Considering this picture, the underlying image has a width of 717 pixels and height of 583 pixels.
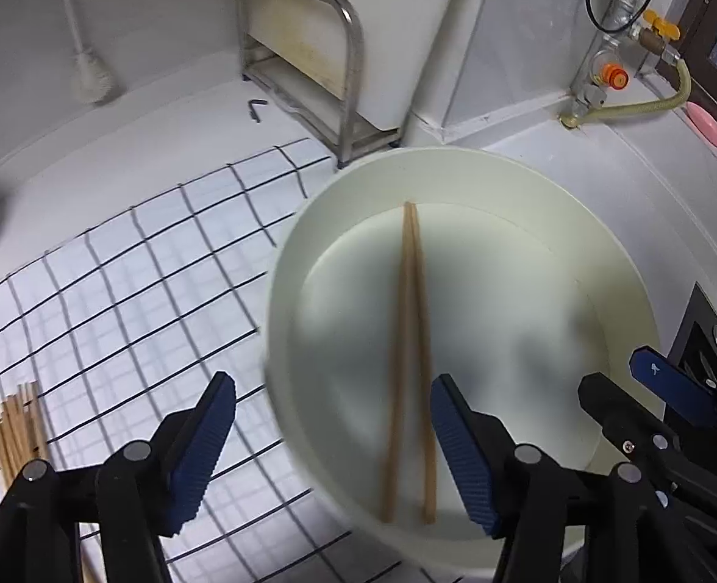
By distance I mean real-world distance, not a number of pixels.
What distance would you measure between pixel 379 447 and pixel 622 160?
1.765 ft

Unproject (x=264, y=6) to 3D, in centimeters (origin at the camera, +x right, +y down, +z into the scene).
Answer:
(-9.5, -30.7, 30.6)

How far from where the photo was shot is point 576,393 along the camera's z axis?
251 mm

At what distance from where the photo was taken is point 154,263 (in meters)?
0.277

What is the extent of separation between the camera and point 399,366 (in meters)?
0.244

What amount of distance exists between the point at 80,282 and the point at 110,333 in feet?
0.194

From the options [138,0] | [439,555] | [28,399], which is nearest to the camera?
[439,555]

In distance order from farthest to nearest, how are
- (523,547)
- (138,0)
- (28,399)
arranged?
(138,0), (28,399), (523,547)

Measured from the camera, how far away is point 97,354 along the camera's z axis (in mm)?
237

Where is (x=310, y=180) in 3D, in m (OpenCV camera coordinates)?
(-0.042, -0.098, 0.320)

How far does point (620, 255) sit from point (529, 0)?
24.6cm

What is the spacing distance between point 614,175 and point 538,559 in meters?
0.562

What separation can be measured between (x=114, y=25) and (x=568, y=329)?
1.751 ft

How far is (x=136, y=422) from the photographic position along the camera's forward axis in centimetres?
22.1

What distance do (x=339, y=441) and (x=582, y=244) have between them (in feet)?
0.838

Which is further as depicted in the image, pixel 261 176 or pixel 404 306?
pixel 261 176

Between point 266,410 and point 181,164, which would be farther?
point 181,164

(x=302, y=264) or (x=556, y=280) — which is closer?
(x=302, y=264)

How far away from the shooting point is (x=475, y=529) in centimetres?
19.7

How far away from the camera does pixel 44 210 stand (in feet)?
0.955

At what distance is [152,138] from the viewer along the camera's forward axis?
352 millimetres

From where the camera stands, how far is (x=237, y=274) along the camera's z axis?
28.6 centimetres

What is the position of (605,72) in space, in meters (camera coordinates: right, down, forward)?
(0.322, -0.273, 0.336)
